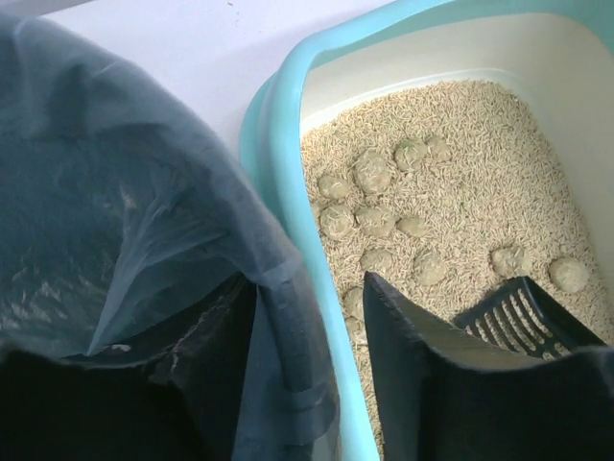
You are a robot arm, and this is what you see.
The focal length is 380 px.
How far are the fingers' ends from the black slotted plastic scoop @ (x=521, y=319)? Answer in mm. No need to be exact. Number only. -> 298
